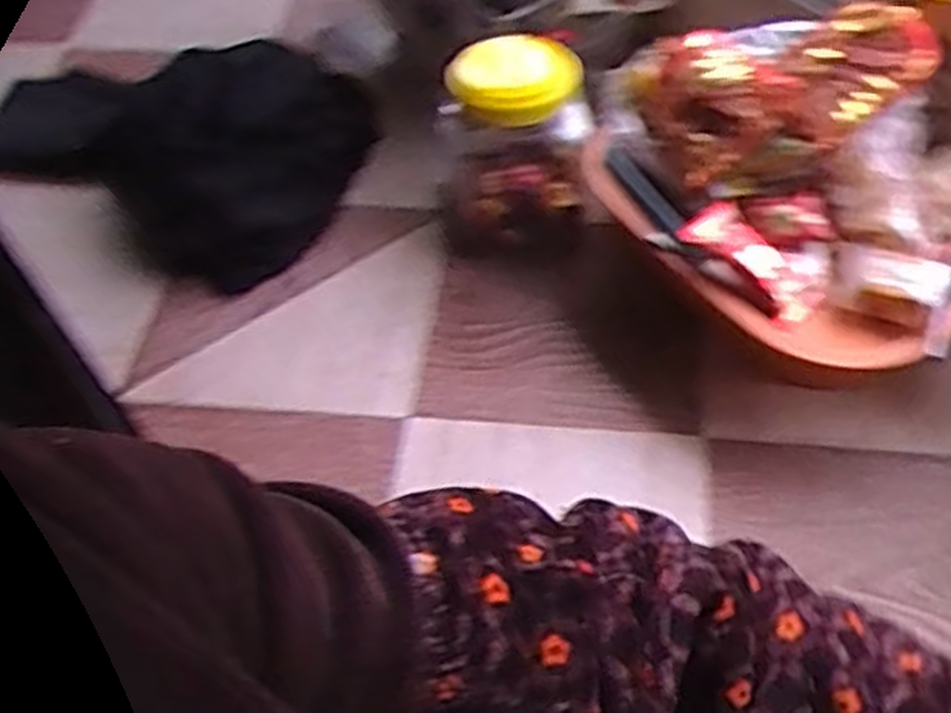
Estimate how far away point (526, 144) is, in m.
0.749
